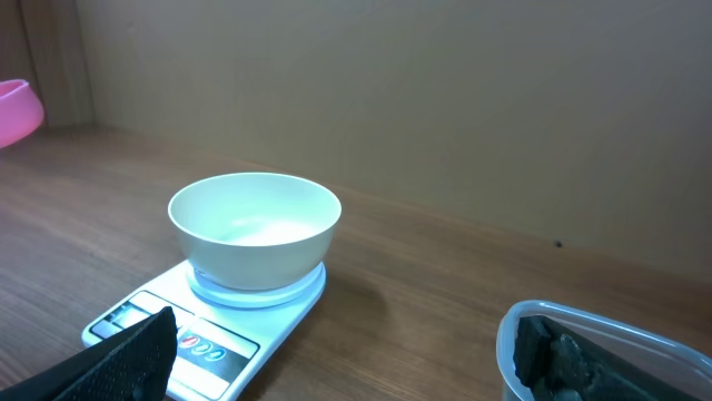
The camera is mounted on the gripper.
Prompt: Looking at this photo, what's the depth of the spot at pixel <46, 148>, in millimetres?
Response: Roughly 724 mm

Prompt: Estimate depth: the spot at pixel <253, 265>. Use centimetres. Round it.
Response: Roughly 30 cm

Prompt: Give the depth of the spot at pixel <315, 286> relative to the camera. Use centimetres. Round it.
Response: Roughly 38 cm

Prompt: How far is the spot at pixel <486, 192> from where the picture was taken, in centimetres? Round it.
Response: Roughly 59 cm

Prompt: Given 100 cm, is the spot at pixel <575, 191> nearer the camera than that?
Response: Yes

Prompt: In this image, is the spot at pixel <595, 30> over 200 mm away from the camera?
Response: Yes

